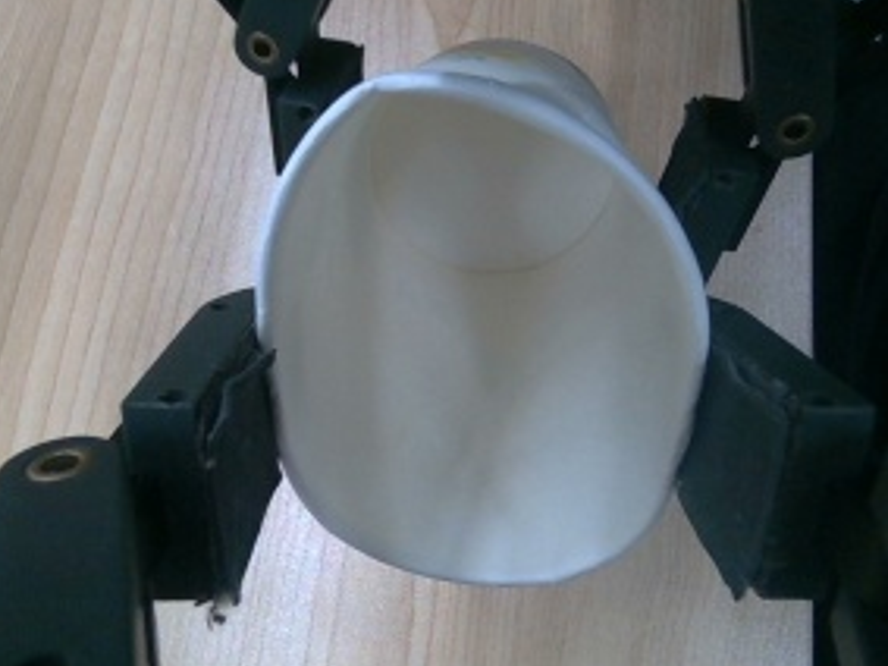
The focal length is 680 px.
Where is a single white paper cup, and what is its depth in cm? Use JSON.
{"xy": [481, 350], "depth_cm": 13.2}
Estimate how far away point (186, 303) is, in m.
0.194
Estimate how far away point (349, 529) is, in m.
0.098
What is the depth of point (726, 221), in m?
0.100
